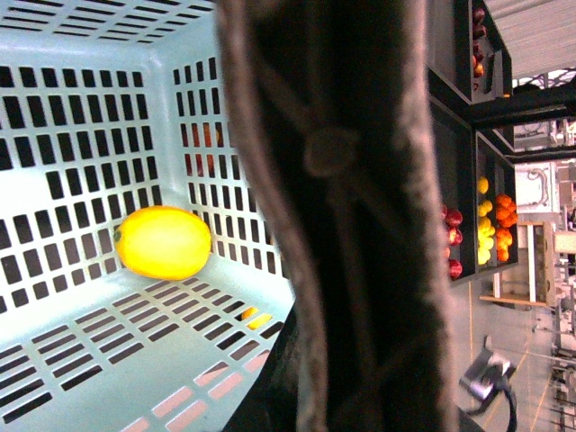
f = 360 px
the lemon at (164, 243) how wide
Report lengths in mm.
81 millimeters.
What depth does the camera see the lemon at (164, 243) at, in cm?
30.4 centimeters.
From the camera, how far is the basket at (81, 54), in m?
0.274 meters.
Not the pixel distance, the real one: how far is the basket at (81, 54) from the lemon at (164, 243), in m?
0.160 meters.
